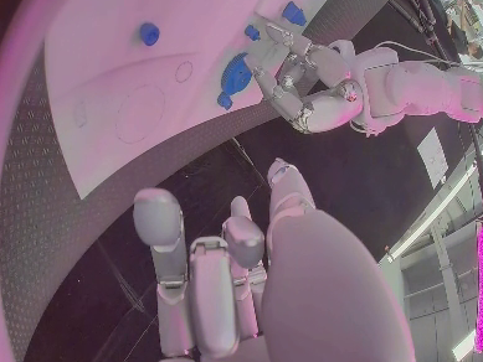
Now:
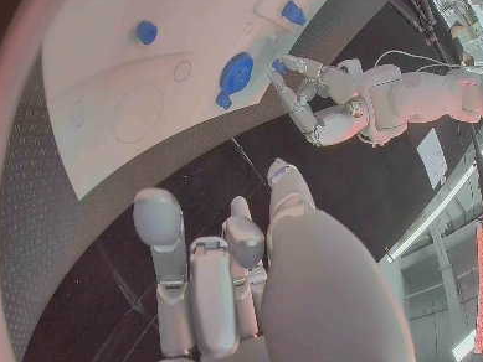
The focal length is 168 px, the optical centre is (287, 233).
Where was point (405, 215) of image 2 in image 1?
[405, 214]
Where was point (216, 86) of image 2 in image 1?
[217, 86]
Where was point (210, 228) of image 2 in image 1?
[211, 228]
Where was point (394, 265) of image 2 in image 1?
[394, 265]
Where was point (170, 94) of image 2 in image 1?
[172, 95]
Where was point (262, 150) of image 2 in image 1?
[263, 150]
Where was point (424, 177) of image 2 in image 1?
[424, 177]
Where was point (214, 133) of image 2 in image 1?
[215, 133]
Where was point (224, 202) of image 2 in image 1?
[224, 202]
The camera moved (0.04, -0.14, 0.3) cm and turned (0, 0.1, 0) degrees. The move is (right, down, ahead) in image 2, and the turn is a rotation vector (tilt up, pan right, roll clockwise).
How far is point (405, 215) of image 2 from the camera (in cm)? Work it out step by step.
Match in image 1: (405, 214)
Lens distortion: too large to triangulate
Depth by eye: about 100.2 cm
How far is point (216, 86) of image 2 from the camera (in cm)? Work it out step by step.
Match in image 1: (217, 86)
Lens distortion: too large to triangulate
Depth by eye: about 20.6 cm
